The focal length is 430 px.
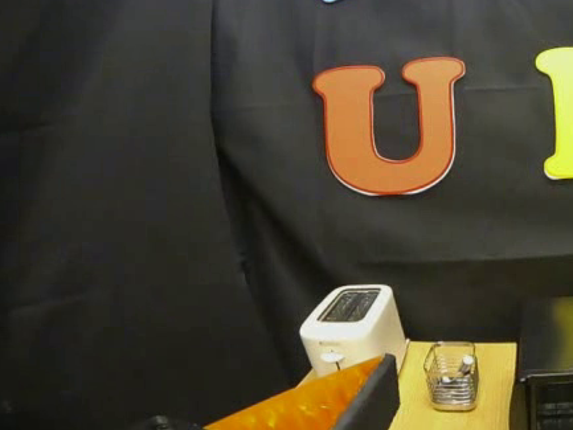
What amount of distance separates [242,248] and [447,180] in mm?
480

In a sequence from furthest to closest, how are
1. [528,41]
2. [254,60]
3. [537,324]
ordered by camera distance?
[254,60], [528,41], [537,324]

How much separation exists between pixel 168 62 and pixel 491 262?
76.7cm

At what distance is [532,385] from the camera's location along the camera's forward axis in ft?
1.095

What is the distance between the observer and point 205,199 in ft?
2.838

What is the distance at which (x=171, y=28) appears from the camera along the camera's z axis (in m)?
0.776

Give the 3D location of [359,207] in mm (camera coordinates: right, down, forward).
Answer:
(144, -18, 824)

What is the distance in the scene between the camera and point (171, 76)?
0.791 metres

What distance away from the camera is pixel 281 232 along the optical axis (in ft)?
3.039

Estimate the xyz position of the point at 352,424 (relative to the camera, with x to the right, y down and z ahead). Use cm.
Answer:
(1.1, 6.7, 10.7)

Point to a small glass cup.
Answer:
[453,375]

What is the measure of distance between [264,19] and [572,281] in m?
0.883

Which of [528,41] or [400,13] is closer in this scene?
[528,41]

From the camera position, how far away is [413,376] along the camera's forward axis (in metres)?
0.645

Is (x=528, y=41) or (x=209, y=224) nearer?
(x=528, y=41)

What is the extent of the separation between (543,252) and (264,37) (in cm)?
75.8

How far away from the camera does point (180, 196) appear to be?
828 millimetres

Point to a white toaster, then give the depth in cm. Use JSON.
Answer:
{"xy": [351, 326], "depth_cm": 59.6}

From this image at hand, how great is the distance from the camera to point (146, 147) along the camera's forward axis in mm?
771
